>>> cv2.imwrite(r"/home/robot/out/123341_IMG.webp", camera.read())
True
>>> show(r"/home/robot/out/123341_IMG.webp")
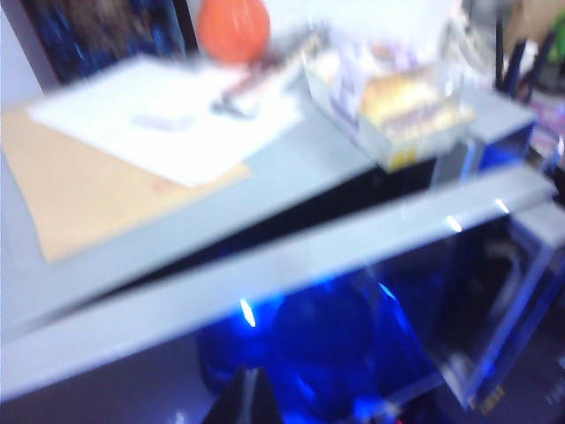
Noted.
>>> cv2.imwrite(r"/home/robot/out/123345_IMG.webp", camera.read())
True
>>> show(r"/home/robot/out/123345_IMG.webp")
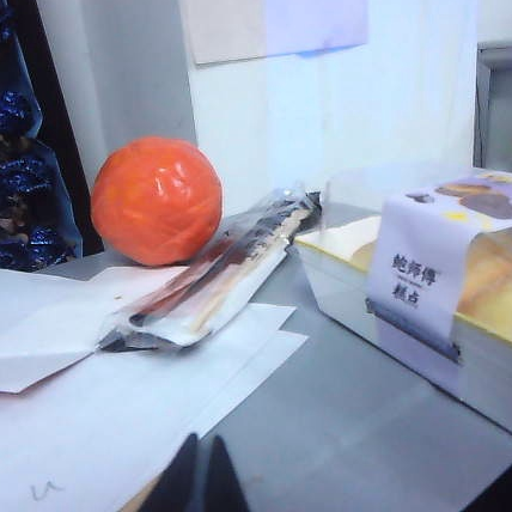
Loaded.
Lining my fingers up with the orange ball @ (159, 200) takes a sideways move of 1.8 inches left.
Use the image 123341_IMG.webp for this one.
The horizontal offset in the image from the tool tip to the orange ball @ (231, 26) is 2.0 inches left.
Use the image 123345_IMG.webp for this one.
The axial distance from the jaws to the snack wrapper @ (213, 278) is 6.5 inches.
